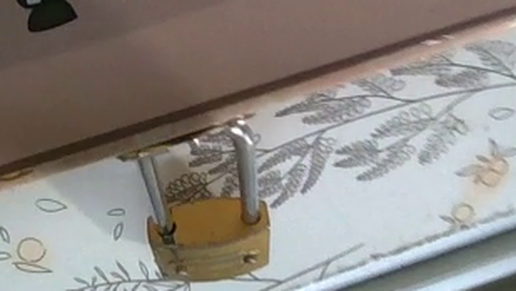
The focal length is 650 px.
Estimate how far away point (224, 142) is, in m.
0.177
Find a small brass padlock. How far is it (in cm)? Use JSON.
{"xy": [211, 238], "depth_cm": 16.2}
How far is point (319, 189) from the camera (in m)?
0.184
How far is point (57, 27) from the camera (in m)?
0.087
